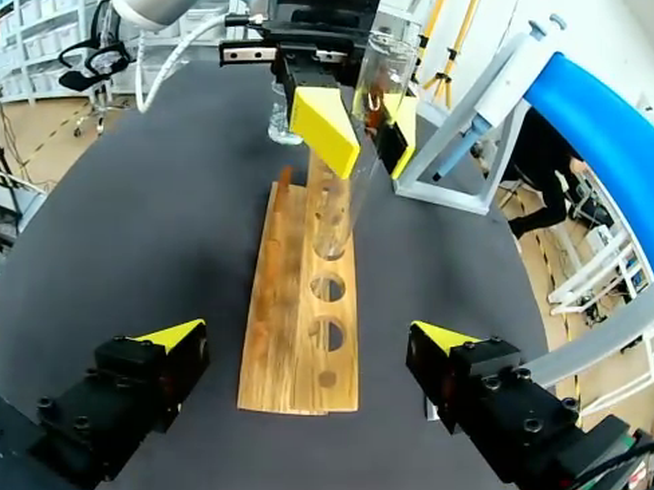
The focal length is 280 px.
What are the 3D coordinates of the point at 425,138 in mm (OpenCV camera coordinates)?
(198, -207, 508)

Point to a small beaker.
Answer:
(280,117)

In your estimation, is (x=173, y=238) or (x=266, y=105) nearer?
(x=173, y=238)

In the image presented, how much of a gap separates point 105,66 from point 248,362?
6.395 ft

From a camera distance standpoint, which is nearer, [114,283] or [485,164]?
[114,283]

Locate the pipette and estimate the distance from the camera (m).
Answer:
(495,86), 0.199 m

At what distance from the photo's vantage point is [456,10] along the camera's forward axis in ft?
4.71

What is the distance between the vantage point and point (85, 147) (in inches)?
50.35

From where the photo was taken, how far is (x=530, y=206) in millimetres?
2077

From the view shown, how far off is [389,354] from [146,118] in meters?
0.50

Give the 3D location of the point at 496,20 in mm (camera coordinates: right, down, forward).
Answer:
(1426, -1760, 1421)

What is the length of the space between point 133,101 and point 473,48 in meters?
2.83

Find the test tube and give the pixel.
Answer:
[335,216]

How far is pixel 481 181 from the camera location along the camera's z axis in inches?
18.36

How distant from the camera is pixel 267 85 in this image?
52.1cm

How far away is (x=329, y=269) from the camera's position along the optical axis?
7.05 inches

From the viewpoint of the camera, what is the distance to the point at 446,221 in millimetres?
368

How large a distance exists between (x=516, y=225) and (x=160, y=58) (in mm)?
2806

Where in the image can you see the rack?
(311, 301)

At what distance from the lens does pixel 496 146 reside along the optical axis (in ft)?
6.50

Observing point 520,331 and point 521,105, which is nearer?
point 521,105
